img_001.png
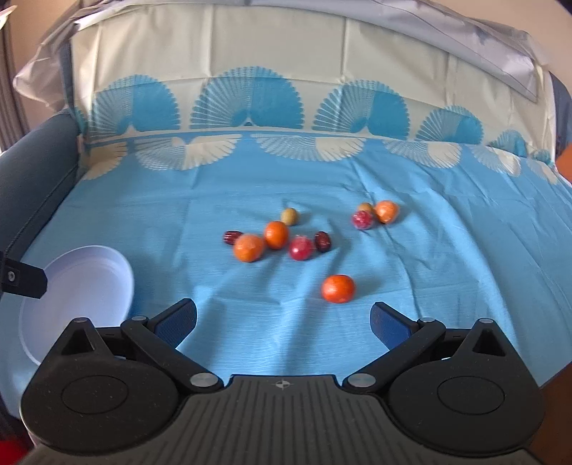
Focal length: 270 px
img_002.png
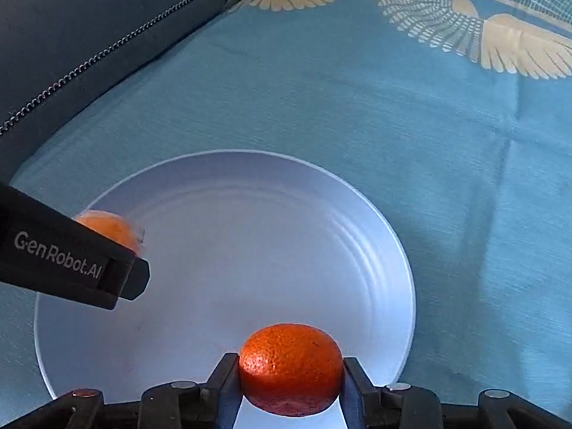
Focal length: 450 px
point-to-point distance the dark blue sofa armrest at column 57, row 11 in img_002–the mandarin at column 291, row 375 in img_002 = 327 mm
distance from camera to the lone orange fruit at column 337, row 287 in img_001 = 279 mm
